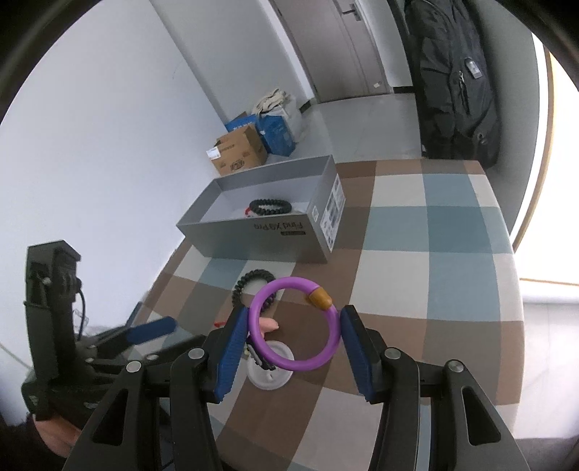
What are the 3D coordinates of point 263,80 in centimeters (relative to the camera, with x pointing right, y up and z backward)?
(-26.8, 141.4, -144.2)

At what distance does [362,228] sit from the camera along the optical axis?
0.21 meters

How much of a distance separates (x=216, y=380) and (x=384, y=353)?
6.0 cm

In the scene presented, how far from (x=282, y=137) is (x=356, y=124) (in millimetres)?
569

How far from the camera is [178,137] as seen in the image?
0.94 m

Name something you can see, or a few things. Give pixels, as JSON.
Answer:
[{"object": "black bead bracelet", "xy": [270, 207]}, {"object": "purple ring bracelet", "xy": [328, 357]}]

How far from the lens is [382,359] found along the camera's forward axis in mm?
69

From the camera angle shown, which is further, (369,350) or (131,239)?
(131,239)

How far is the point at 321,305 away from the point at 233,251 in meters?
0.16

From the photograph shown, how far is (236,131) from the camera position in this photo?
1064 millimetres

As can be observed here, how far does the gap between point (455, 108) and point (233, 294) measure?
17.90 inches

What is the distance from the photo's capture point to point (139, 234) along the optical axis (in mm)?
859

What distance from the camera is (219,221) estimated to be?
0.21m

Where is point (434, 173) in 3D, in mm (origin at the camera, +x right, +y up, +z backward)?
(170, 96, -224)

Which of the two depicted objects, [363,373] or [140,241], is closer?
[363,373]

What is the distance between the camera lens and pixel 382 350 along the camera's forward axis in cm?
7.5

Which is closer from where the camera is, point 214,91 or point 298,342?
point 298,342

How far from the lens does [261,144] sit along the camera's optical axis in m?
1.13
